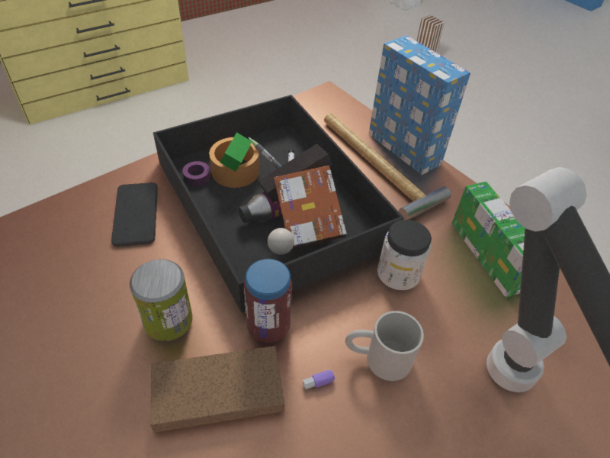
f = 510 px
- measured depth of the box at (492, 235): 84.4 cm
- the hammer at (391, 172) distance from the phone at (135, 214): 49.1 cm
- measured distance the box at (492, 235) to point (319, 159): 31.5 cm
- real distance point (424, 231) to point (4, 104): 237.7 cm
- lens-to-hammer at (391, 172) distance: 100.9 cm
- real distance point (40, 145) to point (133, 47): 60.9 cm
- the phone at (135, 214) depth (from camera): 92.3 cm
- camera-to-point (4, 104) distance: 243.9 cm
